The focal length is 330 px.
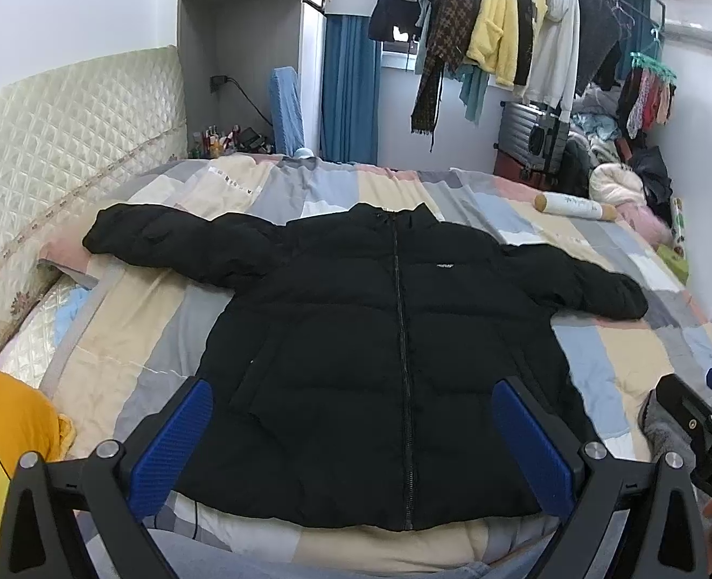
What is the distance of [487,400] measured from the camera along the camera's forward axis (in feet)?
1.253

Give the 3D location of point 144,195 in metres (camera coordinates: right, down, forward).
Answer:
(-0.550, -0.240, 0.709)

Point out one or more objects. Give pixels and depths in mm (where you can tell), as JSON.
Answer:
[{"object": "patchwork quilt", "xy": [598, 359], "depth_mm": 493}, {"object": "black puffer jacket", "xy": [377, 338], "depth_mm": 464}, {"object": "padded headboard", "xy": [32, 154]}]

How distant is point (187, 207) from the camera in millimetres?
732

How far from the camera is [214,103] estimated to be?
4.435 feet

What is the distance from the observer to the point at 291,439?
0.339 meters

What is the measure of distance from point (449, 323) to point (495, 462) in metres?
0.237

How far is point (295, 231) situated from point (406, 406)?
448mm

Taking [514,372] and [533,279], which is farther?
[533,279]

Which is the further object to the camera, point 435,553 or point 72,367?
point 72,367

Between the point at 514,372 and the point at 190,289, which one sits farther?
the point at 190,289

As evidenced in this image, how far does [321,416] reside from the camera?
1.185ft

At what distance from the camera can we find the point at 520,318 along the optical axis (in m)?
0.523

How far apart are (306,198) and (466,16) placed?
1.091 meters

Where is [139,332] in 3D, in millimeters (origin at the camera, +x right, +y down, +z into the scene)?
(-363, 74, 470)

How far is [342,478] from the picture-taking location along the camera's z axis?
307 millimetres

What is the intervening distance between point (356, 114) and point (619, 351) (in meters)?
2.145

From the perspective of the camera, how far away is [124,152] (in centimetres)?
78.3
